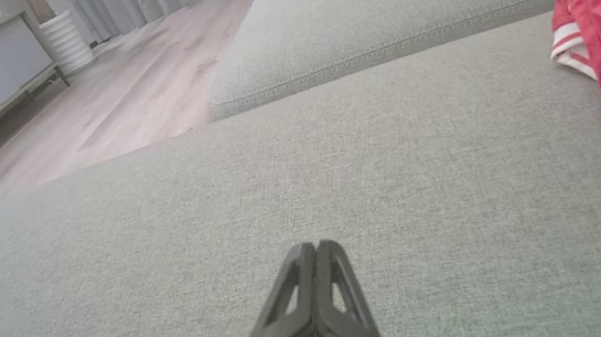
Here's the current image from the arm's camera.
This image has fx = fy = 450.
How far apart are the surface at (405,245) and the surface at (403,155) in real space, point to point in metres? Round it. Best guess: 0.07 meters.
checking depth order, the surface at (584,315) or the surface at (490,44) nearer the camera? The surface at (584,315) is in front.
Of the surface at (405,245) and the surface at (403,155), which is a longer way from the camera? My answer is the surface at (403,155).
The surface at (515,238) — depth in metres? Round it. It's roughly 0.19 meters from the lens.
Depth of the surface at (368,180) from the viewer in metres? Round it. Depth: 0.26 meters.
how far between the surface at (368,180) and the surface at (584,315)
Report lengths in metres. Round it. ~0.13 meters
